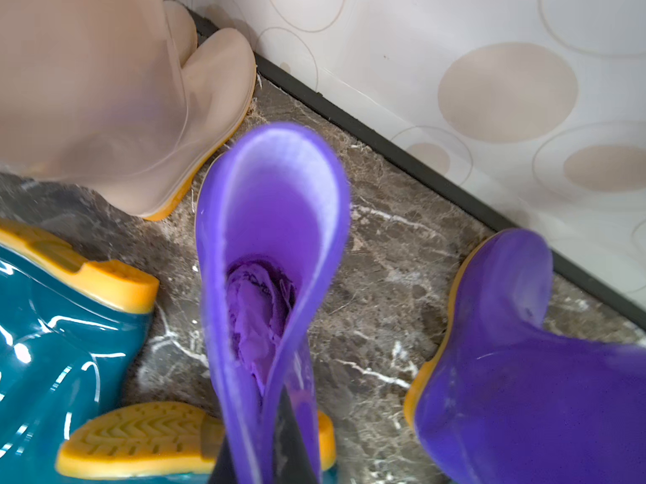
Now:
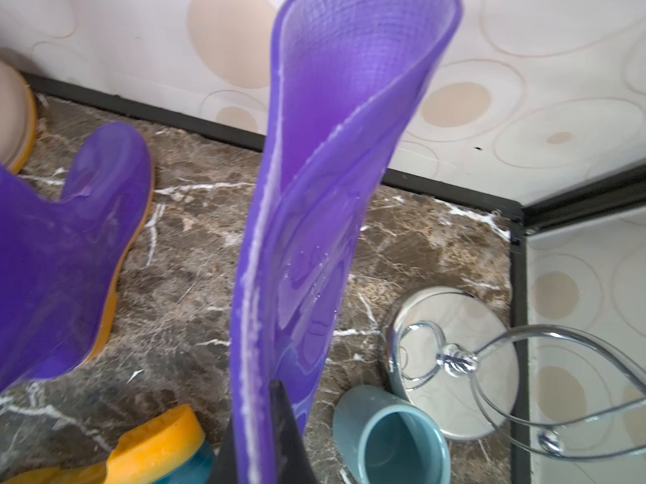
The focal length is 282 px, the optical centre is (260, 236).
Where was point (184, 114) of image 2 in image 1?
[377, 133]
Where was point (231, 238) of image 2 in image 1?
[394, 275]
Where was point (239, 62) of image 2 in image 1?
[482, 113]
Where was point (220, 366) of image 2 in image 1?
[351, 389]
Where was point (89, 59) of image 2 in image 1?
[316, 56]
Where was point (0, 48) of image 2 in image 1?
[236, 20]
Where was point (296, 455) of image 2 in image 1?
on the gripper
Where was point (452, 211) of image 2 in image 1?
[638, 340]
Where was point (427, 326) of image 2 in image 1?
hidden
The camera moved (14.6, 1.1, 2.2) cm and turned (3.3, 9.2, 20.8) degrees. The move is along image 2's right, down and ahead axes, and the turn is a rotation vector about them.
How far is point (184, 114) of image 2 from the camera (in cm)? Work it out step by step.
Same point in image 1: (377, 133)
Lens distortion: small, but non-square pixels can throw off triangulation
Depth ≈ 38.2 cm
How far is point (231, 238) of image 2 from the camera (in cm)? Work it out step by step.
Same point in image 1: (394, 275)
Lens distortion: small
Corrected for the turn = (394, 275) rotated by (-3.3, -9.2, -20.8) degrees = (351, 249)
Parallax in x = 351 − 231 = 120 px
Pixels from centre = 351 − 260 = 91 px
Depth = (focal length × move right − pixels from centre × move ahead) ÷ parallax = (282 × 14.6 − 91 × 2.2) ÷ 120 = (4117.2 − 200.2) ÷ 120 = 3917 ÷ 120 = 32.6 cm
